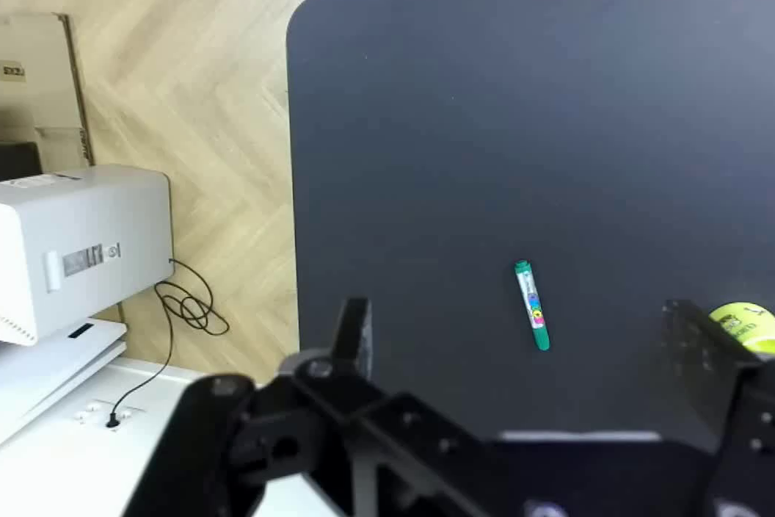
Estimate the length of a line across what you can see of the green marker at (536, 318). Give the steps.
Physical span ~ 12.0 cm
Endpoints: (520, 261), (545, 350)
Span in the image = sqrt((545 - 520)**2 + (350 - 261)**2) = 92 px
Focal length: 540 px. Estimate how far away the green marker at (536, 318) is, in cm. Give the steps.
Depth = focal length * physical span / span in the image = 540 * 12.0 / 92 = 70.4 cm
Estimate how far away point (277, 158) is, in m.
1.486
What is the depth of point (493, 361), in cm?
71.7
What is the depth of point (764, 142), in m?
0.568
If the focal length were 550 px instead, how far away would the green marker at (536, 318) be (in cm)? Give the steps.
Depth = focal length * physical span / span in the image = 550 * 12.0 / 92 = 71.7 cm
